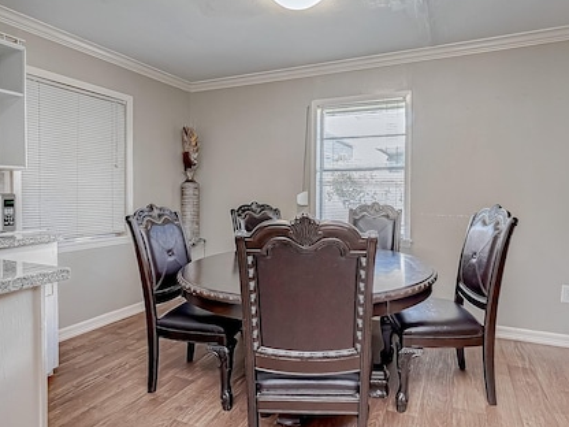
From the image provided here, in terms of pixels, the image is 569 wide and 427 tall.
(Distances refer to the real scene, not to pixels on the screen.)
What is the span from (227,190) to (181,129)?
2.88ft

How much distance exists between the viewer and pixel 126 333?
11.2 feet

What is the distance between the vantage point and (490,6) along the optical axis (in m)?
2.50

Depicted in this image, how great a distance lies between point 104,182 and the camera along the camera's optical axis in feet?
12.2

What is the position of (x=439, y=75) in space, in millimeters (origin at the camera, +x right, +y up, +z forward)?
(1372, 1211, 3292)

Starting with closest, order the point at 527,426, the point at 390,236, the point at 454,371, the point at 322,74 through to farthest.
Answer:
1. the point at 527,426
2. the point at 454,371
3. the point at 390,236
4. the point at 322,74

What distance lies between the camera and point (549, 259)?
2.95m

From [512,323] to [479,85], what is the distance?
200 cm

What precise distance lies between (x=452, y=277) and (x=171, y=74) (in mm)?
3462

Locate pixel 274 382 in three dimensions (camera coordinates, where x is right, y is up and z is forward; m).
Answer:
(-0.03, -0.66, 1.55)

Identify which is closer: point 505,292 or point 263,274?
point 263,274

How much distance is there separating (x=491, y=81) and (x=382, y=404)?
2.63m

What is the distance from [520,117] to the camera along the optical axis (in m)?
3.00

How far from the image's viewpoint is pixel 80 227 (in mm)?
3529

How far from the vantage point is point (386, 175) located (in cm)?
359

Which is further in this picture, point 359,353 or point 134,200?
point 134,200

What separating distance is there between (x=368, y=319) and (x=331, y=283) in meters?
0.20

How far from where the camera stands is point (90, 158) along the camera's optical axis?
3594mm

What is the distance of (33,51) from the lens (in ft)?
10.1

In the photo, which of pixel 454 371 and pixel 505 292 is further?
pixel 505 292

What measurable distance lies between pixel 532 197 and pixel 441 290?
3.56ft

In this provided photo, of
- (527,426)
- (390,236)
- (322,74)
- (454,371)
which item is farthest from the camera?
(322,74)

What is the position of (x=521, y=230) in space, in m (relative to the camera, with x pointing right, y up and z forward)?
(1.93, -0.14, 3.03)
